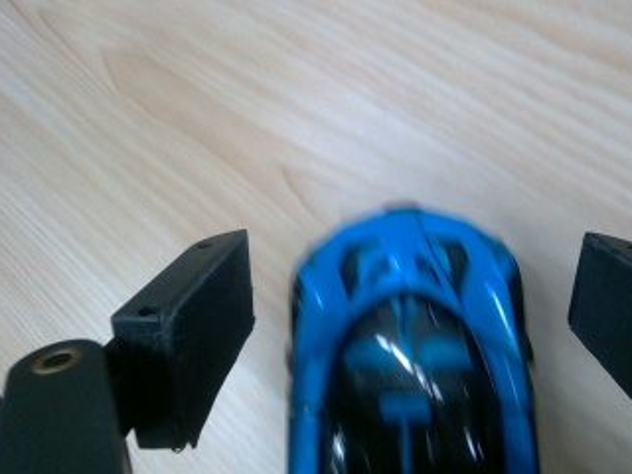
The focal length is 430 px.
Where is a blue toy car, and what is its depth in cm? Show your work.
Pixel: (411, 390)
Opposite edges: (295, 341), (526, 341)
Apparent size = 526 - 295 = 231 px
Real size ≈ 6.2 cm
Distance = focal length * real size / apparent size = 430 * 6.2 / 231 = 11.5 cm
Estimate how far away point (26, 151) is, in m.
0.195
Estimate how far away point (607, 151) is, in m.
0.156
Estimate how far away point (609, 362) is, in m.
0.087
